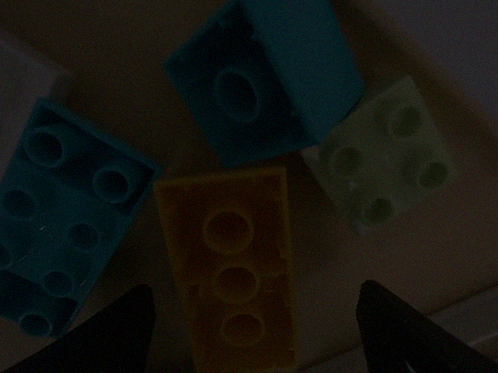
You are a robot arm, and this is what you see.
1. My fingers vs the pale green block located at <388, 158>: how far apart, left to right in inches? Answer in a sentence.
For the fingers to line up with the pale green block located at <388, 158>, the hand should shift 1.3 inches right.
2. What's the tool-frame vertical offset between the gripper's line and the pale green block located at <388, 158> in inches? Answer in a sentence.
In the tool frame, the up-or-down offset from the tool line to the pale green block located at <388, 158> is 1.8 inches up.
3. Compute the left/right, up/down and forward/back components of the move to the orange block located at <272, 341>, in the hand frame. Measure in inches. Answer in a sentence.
Relative to the gripper's fingertips, the orange block located at <272, 341> is positioned 0.2 inches right, 0.4 inches down and 0.2 inches back.
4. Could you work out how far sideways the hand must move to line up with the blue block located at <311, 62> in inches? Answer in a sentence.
The left-right offset of the blue block located at <311, 62> with respect to the end effector is 0.4 inches right.
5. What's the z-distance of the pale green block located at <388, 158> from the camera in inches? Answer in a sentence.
In this image, the depth of the pale green block located at <388, 158> is roughly 3.0 inches.
